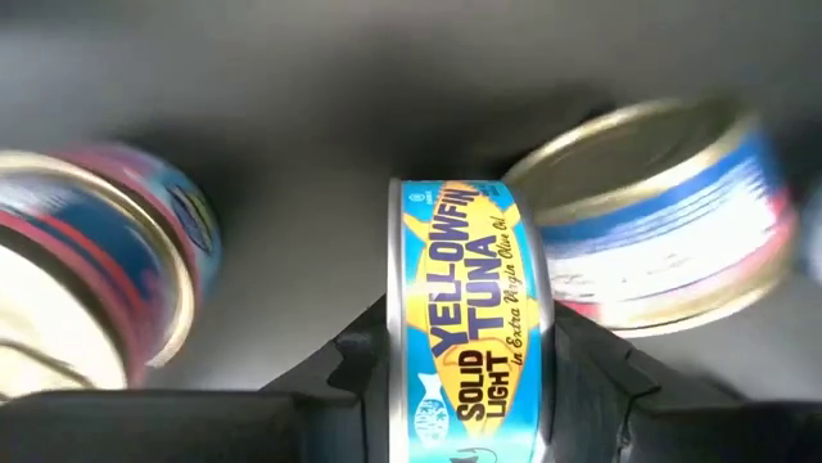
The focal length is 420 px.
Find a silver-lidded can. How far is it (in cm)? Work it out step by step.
Pixel: (469, 308)
Endpoints: (387, 321), (551, 321)
Size in the image = 551 - 387 = 164 px
True size ≈ 3.3 cm
Distance from the camera = focal length × true size / size in the image = 420 × 3.3 / 164 = 8.5 cm
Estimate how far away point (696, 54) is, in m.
0.171
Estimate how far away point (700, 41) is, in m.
0.170
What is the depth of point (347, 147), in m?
0.178
